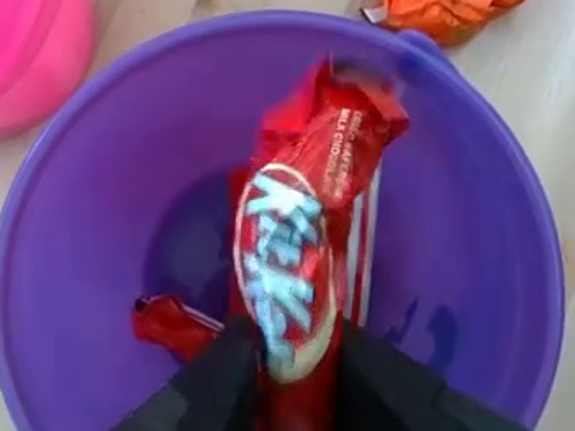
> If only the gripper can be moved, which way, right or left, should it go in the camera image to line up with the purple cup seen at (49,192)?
Left
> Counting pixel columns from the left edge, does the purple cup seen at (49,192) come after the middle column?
No
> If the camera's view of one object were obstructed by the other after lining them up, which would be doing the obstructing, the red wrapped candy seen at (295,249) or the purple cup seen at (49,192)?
The red wrapped candy
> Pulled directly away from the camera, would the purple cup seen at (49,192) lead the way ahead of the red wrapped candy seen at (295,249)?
Yes
